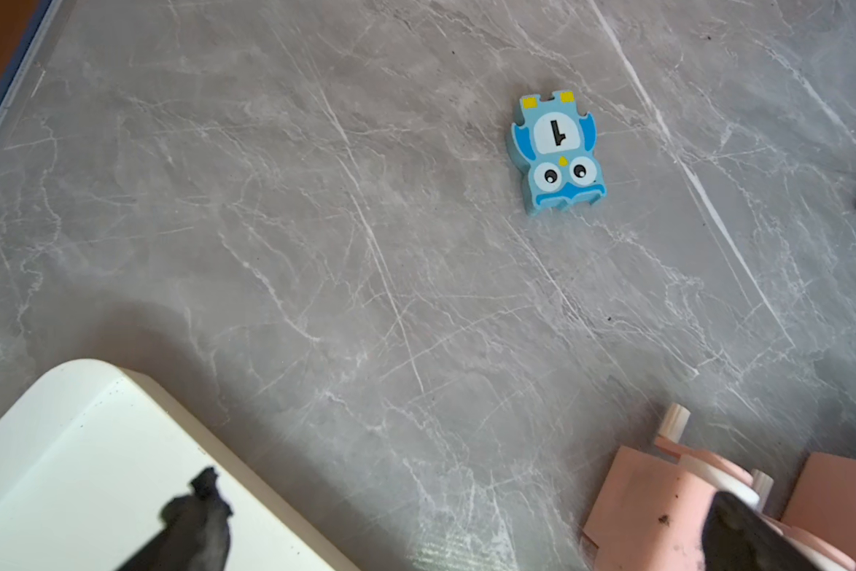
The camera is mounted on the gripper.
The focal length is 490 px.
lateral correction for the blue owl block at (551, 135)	right
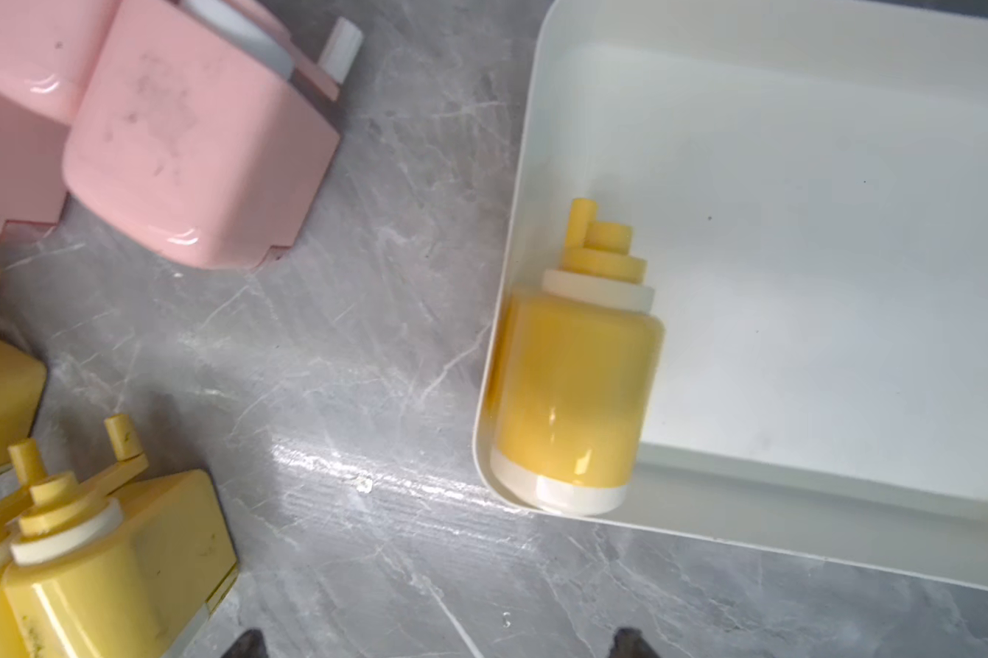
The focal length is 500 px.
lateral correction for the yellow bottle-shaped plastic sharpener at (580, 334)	right
